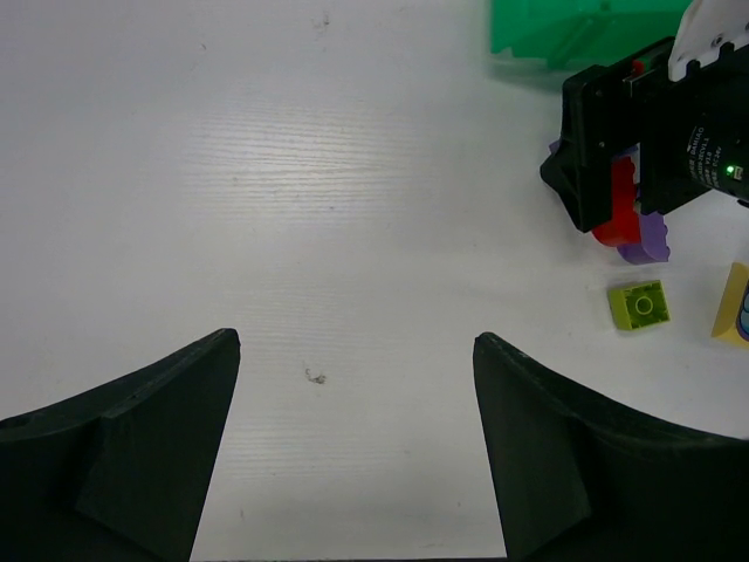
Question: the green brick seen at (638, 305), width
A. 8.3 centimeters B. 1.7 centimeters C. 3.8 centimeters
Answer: C

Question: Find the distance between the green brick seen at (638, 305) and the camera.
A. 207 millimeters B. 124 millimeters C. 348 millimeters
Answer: C

